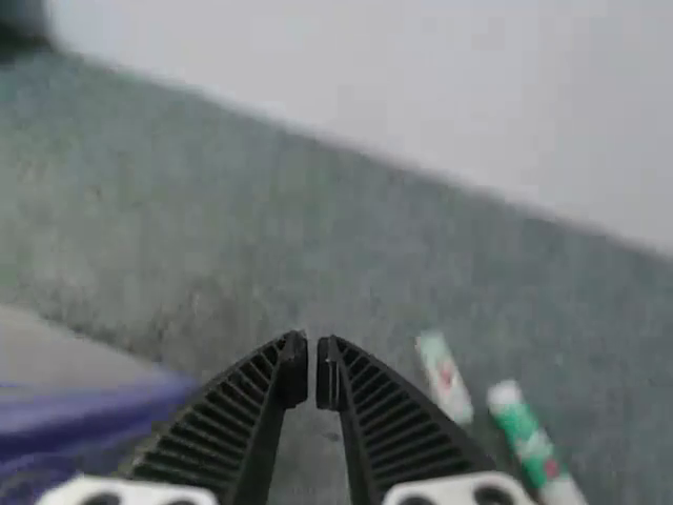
please estimate depth for the small white-green stick at [442, 377]
A. 198 millimeters B. 299 millimeters
Answer: B.
please estimate depth for the green glue stick at [526, 442]
A. 278 millimeters B. 127 millimeters C. 58 millimeters
Answer: A.
please estimate depth for the point at [589, 142]
A. 398 millimeters B. 150 millimeters C. 244 millimeters
Answer: A.
please estimate depth for the point at [509, 173]
A. 92 millimeters B. 441 millimeters C. 201 millimeters
Answer: B.
